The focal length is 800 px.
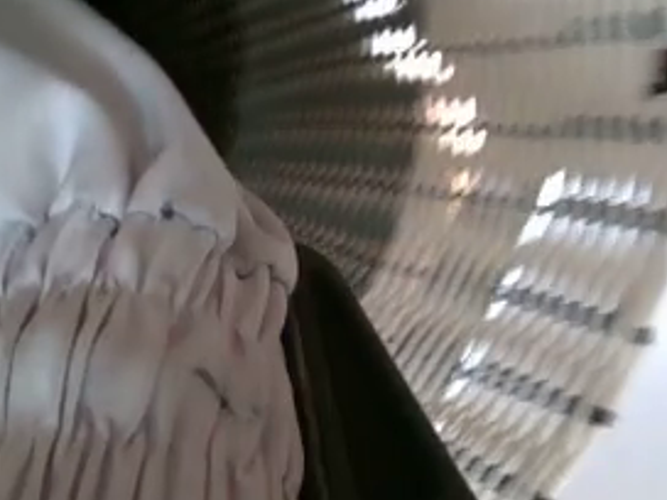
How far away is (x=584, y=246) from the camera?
373 millimetres

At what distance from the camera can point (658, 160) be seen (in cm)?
35.9

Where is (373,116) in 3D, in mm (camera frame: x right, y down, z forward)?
(21, -73, 460)

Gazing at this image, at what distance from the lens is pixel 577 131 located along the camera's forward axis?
1.262 ft

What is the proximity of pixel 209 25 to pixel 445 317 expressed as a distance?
0.24 metres

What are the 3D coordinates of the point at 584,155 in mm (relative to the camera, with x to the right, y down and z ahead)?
(109, -41, 381)

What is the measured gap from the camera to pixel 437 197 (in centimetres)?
43.0

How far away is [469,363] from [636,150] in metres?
0.12

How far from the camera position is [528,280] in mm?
386

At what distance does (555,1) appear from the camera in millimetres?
387

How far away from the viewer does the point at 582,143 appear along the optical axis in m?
0.38

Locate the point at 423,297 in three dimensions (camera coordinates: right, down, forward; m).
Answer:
(0.043, 0.025, 0.417)

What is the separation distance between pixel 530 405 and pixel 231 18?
29.0 centimetres

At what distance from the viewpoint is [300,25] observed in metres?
0.48

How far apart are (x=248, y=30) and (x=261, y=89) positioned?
36 mm

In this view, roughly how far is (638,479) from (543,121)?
465 millimetres

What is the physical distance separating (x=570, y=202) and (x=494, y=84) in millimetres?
72

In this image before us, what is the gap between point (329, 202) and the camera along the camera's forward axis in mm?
470
